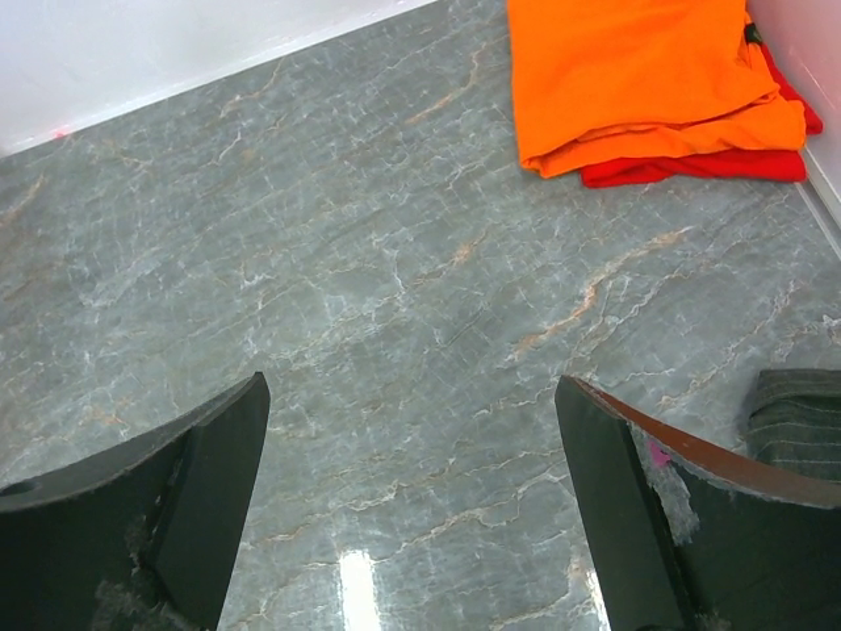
<question>whats the distance gripper tips -> the orange cloth near (620,78)</question>
<answer>0.395m</answer>
